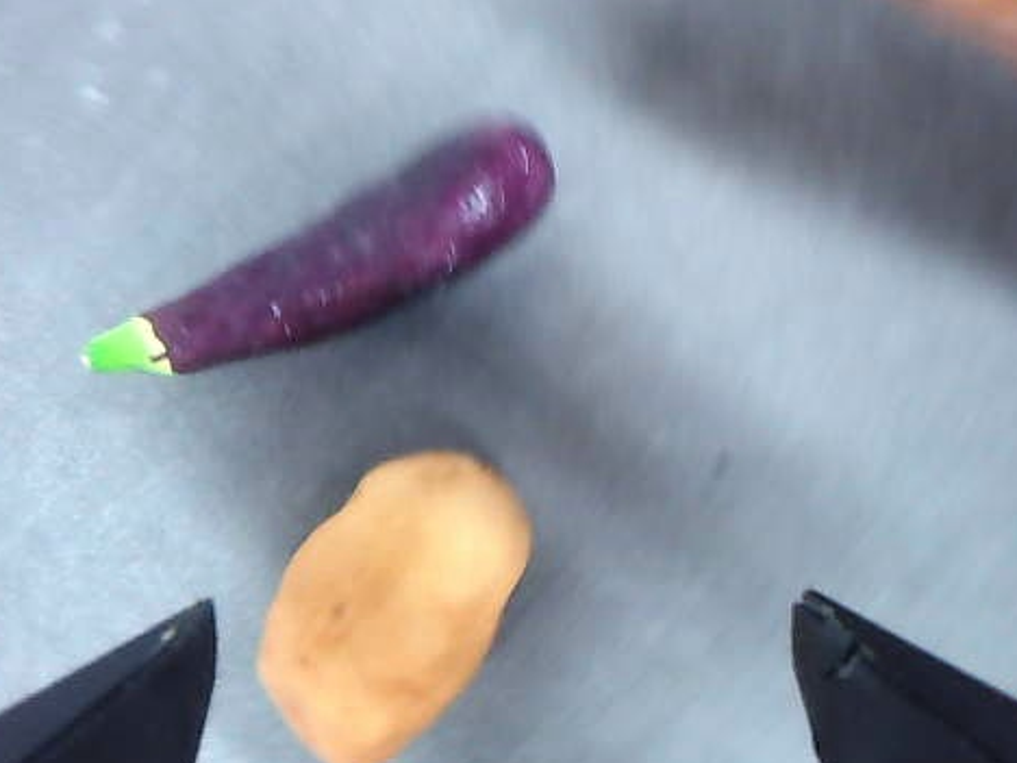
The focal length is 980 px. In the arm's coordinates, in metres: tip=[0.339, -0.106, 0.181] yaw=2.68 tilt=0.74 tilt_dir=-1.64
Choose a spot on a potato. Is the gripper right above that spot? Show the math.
Potato: pixel (387, 607)
Where the gripper would land: (704, 696)
Error right in the picture ≈ -0.074 m
Error up in the picture ≈ 0.021 m
Picture right, in the arm's axes = (cos(yaw), sin(yaw)) = (cos(2.68), sin(2.68)) = (-0.895, 0.445)
Picture up, in the arm's axes = (-sin(yaw), cos(yaw)) = (-0.445, -0.895)
Move = error right · picture right + error up · picture up = -0.074 · (-0.895, 0.445) + 0.021 · (-0.445, -0.895) = (0.057, -0.052) m
New position = tip + move = (0.339, -0.106) + (0.057, -0.052) = (0.396, -0.158) m
Length of the move = √(0.057² + (-0.052)²) = 0.077 m
Lined up (within 0.02 m)? 0.077 ≥ 0.02, so no
